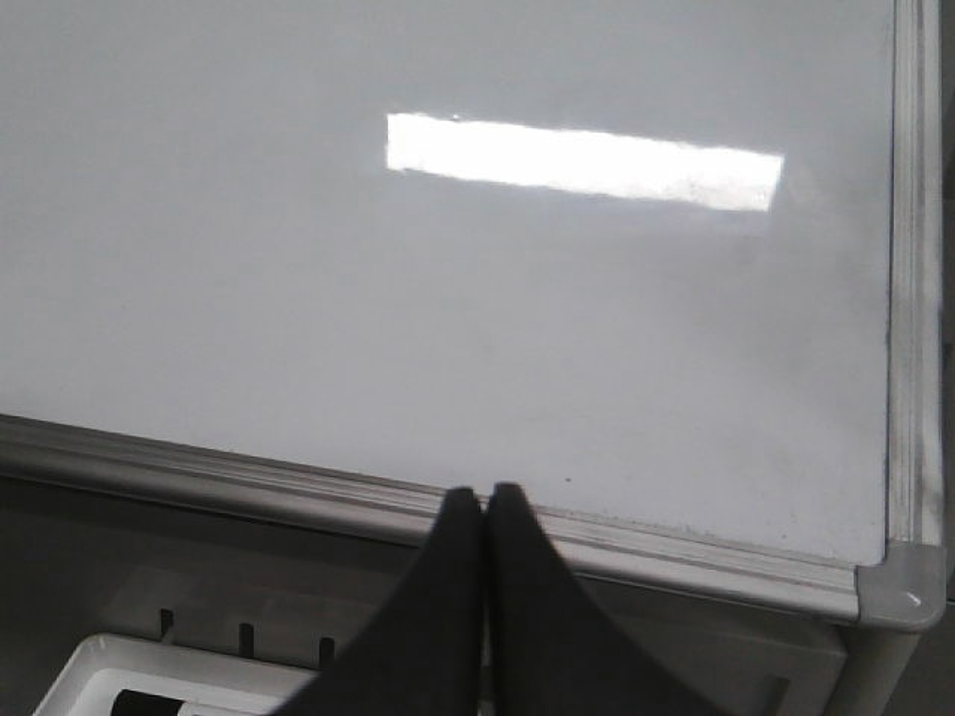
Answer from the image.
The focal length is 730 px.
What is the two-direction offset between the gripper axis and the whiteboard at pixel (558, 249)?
3.2 centimeters right; 0.3 centimeters up
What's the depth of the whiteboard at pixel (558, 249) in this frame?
29.1 centimeters
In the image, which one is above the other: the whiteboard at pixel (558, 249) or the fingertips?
the whiteboard at pixel (558, 249)
